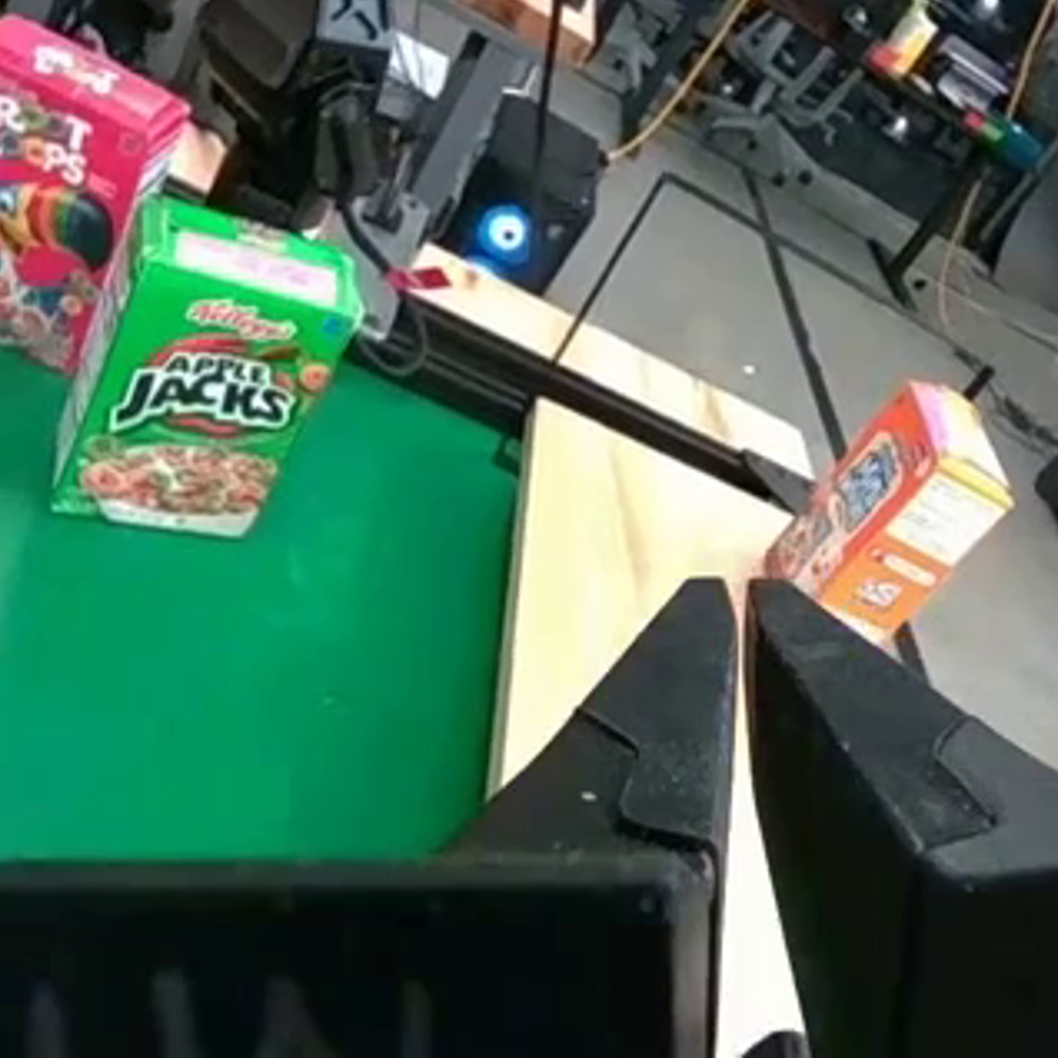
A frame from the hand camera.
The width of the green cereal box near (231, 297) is 74 millimetres.
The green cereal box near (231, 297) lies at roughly 363 millimetres from the camera.
